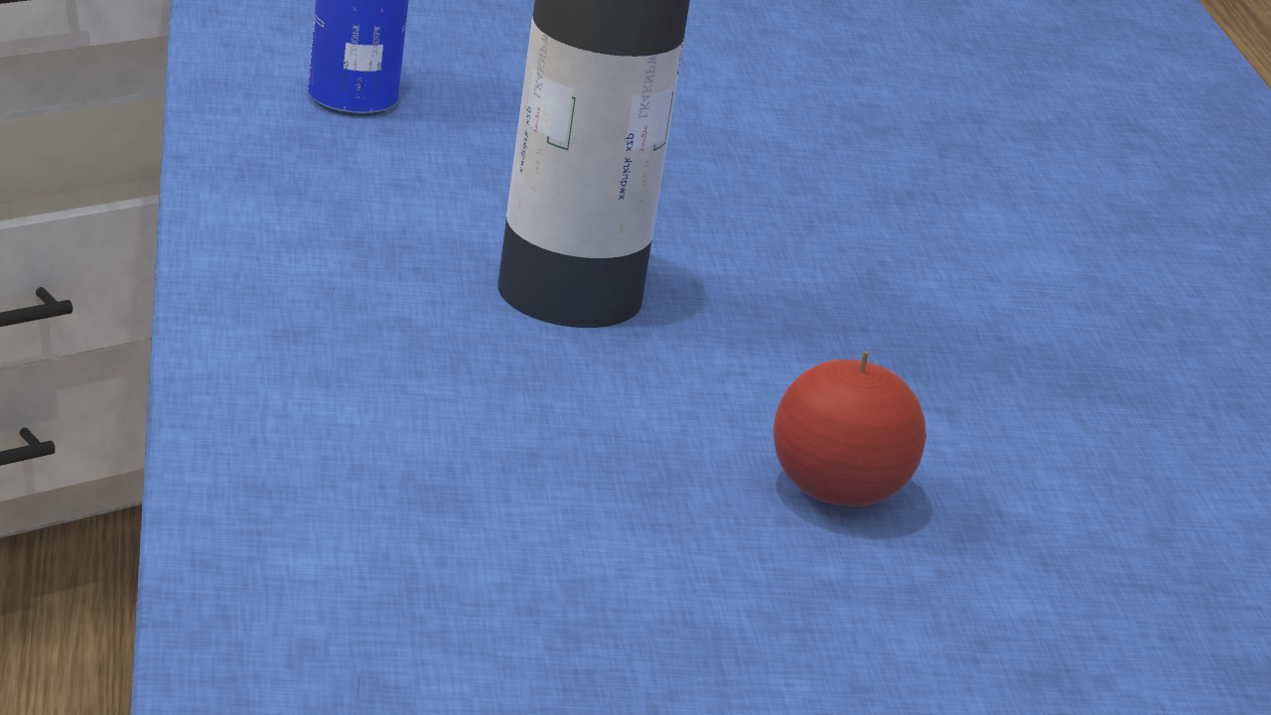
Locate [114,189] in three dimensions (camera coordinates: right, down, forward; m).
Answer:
(-0.460, -0.149, 2.442)

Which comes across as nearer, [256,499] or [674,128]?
[256,499]

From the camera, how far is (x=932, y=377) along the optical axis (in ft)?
4.641

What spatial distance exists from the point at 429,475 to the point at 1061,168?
0.573m

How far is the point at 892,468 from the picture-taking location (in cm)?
125.7

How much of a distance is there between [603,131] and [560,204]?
0.046m

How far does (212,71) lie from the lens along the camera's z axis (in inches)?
64.11

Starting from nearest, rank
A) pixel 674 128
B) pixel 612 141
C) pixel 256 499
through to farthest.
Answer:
pixel 256 499 < pixel 612 141 < pixel 674 128

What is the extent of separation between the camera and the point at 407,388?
1328 millimetres

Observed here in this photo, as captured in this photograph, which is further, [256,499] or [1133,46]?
[1133,46]

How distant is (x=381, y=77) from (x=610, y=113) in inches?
10.89

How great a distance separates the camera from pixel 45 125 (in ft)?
7.799

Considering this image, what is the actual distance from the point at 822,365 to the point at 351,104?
0.430m

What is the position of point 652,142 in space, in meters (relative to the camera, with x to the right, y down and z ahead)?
(0.009, -0.107, 1.374)

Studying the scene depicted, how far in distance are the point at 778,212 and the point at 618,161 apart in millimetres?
220

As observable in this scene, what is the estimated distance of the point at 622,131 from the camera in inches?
53.50

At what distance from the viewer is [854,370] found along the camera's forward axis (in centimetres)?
126.8

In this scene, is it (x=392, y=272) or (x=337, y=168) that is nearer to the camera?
(x=392, y=272)

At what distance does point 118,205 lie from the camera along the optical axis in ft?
7.037

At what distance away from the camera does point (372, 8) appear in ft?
5.138

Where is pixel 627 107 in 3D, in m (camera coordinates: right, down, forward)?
(-0.004, -0.122, 1.353)

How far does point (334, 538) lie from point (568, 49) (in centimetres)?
28.5

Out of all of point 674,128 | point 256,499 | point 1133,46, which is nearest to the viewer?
point 256,499
